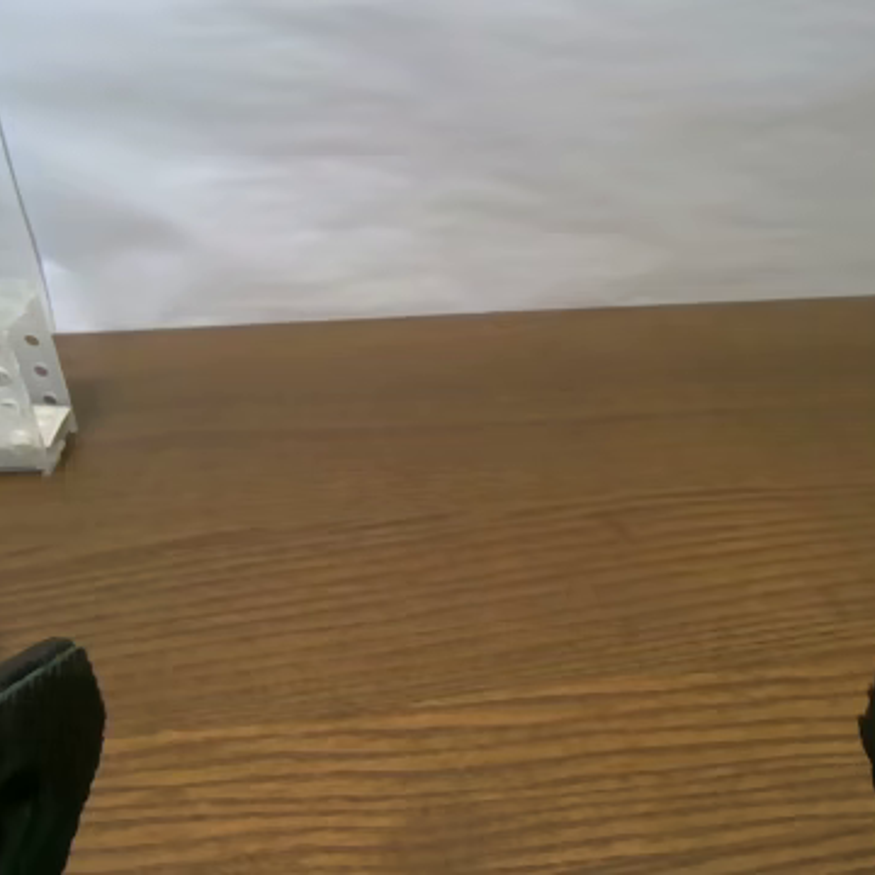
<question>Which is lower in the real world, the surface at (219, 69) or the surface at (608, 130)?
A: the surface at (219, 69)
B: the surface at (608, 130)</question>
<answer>B</answer>
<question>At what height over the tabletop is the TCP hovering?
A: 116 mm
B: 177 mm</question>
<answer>B</answer>
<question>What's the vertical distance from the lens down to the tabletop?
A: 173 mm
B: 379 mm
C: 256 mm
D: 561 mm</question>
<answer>C</answer>
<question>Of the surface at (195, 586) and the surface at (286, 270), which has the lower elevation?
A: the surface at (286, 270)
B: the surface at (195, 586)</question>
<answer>B</answer>
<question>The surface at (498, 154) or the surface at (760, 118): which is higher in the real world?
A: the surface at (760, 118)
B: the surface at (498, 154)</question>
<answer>A</answer>
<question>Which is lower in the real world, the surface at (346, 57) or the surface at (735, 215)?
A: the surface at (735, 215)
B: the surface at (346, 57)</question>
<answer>A</answer>
